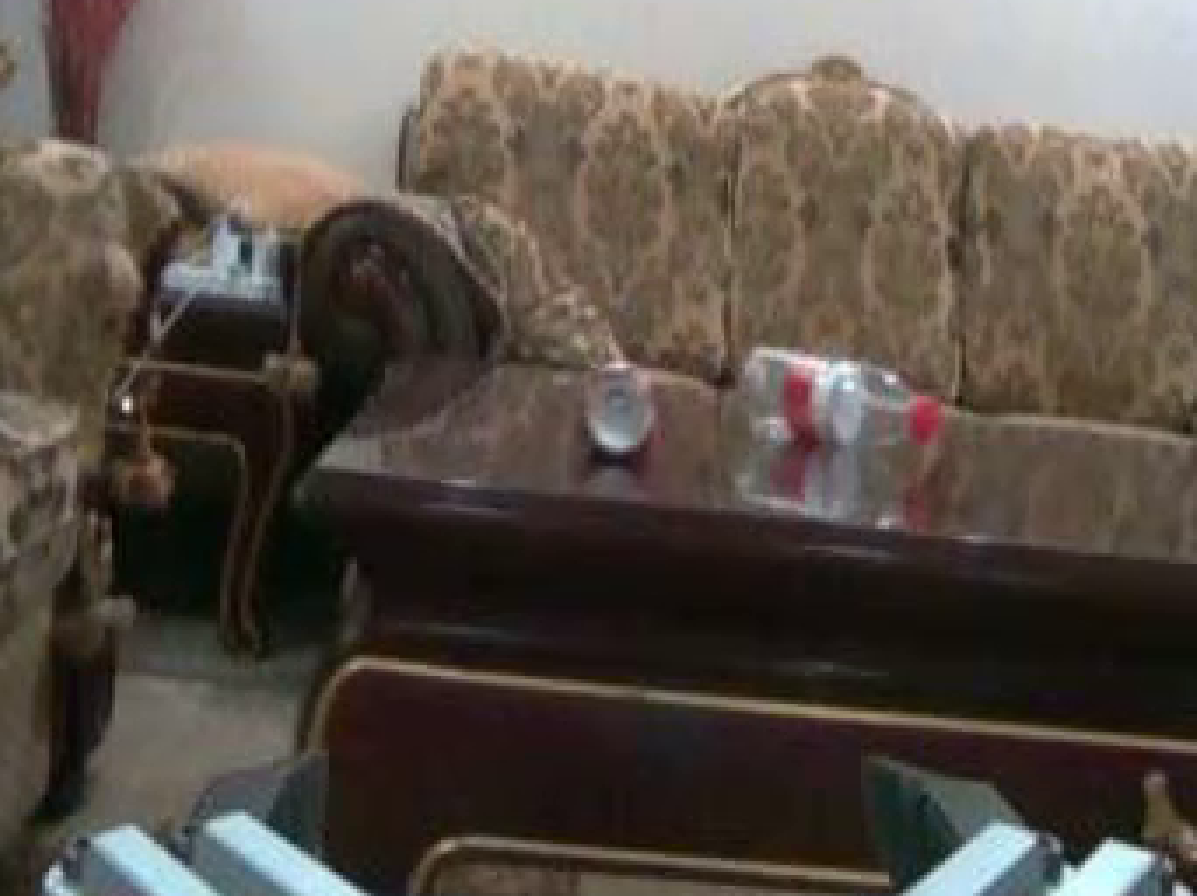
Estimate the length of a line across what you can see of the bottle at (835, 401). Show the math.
Actual span ≈ 20.7 cm
Edges: (739, 387), (939, 418)
Span in pixels = √((939 − 739)² + (418 − 387)²) = 202 px
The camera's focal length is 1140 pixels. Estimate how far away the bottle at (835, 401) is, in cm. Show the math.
Depth = focal length × actual span ÷ span in pixels = 1140 × 20.7 ÷ 202 = 116.8 cm
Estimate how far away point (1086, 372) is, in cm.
258.1
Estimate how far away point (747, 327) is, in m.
2.56
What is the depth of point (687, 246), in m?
2.60
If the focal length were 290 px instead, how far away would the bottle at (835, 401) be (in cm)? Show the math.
Depth = focal length × actual span ÷ span in pixels = 290 × 20.7 ÷ 202 = 29.7 cm
